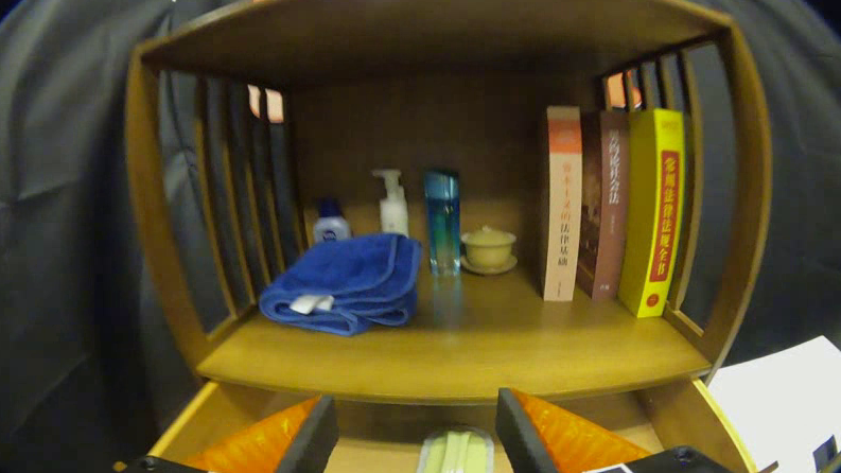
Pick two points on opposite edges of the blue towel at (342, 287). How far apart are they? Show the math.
True size ≈ 21.8 cm
Edges: (260, 299), (415, 277)
Size in the image = √((415 - 260)² + (299 - 277)²) = 157 px
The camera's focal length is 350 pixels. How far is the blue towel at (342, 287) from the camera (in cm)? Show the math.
Distance from the camera = focal length · true size / size in the image = 350 · 21.8 / 157 = 48.6 cm
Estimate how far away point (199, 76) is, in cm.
33.5
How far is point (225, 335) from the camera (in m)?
0.417
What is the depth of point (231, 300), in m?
0.444
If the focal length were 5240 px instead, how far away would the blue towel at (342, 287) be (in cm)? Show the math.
Distance from the camera = focal length · true size / size in the image = 5240 · 21.8 / 157 = 727.6 cm
